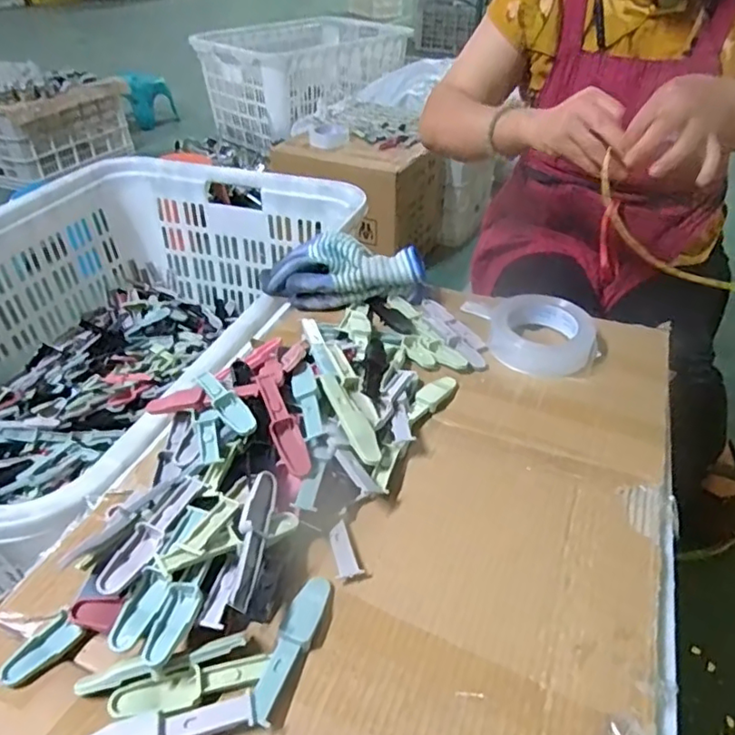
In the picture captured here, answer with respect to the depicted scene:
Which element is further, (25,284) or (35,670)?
(25,284)

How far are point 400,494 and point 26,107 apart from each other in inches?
83.23

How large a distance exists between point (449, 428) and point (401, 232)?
107.9 cm

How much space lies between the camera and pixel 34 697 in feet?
1.20

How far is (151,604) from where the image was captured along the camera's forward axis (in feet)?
1.29

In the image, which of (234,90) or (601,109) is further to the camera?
(234,90)

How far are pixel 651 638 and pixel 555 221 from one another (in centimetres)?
69.7

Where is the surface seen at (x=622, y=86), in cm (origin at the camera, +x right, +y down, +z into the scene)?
(37.2, -40.9, 85.4)

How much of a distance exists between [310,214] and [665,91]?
683 mm

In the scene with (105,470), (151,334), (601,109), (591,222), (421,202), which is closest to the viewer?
(105,470)

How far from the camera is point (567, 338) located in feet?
2.10

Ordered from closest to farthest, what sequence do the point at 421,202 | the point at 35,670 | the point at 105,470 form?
1. the point at 35,670
2. the point at 105,470
3. the point at 421,202

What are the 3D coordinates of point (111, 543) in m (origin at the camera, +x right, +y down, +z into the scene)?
(-0.182, 0.125, 0.416)

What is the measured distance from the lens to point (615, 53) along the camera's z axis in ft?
2.76

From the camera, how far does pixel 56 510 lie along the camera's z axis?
1.653 ft

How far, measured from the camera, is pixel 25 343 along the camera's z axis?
1077 millimetres

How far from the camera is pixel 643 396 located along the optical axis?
59.6cm

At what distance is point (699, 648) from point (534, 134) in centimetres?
72.3

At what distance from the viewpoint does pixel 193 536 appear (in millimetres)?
412

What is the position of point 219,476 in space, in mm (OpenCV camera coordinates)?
(-119, 88, 470)

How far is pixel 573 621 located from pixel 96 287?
43.74 inches

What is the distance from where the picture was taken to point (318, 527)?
17.93 inches

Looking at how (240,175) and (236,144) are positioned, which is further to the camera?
(236,144)
